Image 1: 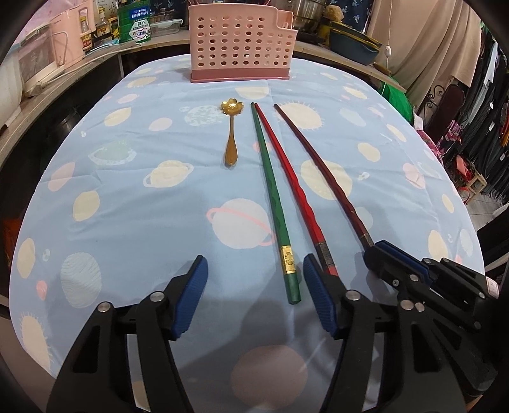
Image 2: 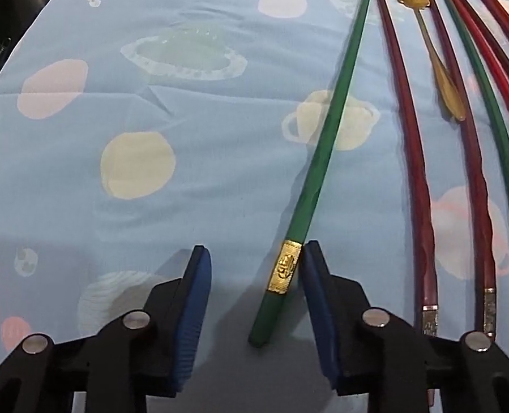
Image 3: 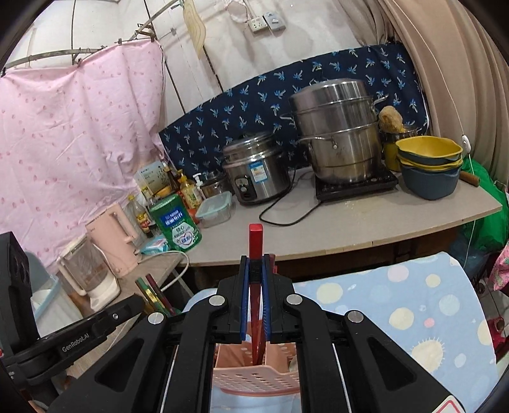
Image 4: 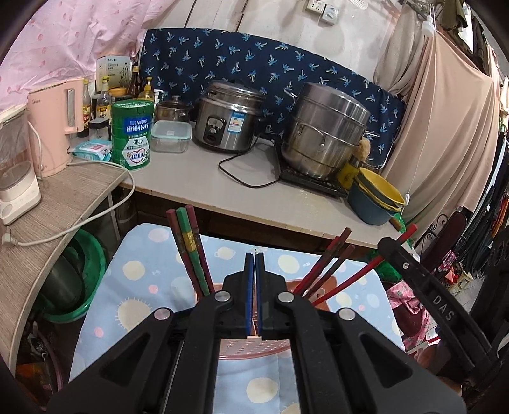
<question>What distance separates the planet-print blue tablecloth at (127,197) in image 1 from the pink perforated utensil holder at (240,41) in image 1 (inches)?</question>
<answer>Between the planet-print blue tablecloth at (127,197) in image 1 and the pink perforated utensil holder at (240,41) in image 1, the distance is 11.3 inches.</answer>
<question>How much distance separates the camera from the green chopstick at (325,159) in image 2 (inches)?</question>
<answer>The green chopstick at (325,159) in image 2 lies at roughly 5.6 inches from the camera.</answer>
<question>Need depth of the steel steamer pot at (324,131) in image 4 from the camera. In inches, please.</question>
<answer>The camera sees the steel steamer pot at (324,131) in image 4 at a depth of 22.5 inches.</answer>
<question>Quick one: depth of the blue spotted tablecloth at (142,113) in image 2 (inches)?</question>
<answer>The depth of the blue spotted tablecloth at (142,113) in image 2 is 6.1 inches.</answer>
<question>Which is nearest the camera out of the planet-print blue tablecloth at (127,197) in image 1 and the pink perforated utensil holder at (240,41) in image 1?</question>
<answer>Looking at the planet-print blue tablecloth at (127,197) in image 1 and the pink perforated utensil holder at (240,41) in image 1, the camera sits closer to the planet-print blue tablecloth.</answer>
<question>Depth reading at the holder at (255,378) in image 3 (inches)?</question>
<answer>From where the picture was taken, the holder at (255,378) in image 3 is about 6.7 inches away.</answer>
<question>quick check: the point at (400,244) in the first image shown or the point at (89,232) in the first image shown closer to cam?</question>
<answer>Comparing the point at (400,244) in the first image shown with the point at (89,232) in the first image shown, the nearer to the camera is the point at (89,232) in the first image shown.</answer>
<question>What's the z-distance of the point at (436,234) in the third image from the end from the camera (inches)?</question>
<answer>The point at (436,234) in the third image from the end lies at roughly 5.1 inches from the camera.</answer>
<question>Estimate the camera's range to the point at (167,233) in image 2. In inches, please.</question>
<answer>Looking through the camera, the point at (167,233) in image 2 is about 5.3 inches away.</answer>
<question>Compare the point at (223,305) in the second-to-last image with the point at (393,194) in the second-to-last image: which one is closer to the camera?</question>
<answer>The nearer to the camera, of the point at (223,305) in the second-to-last image and the point at (393,194) in the second-to-last image, is the point at (223,305) in the second-to-last image.</answer>
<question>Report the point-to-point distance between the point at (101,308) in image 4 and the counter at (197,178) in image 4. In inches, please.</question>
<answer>distance from the point at (101,308) in image 4 to the counter at (197,178) in image 4 is roughly 16.6 inches</answer>
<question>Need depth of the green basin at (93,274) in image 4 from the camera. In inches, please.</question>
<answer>Seen from the camera, the green basin at (93,274) in image 4 lies at a depth of 17.1 inches.</answer>
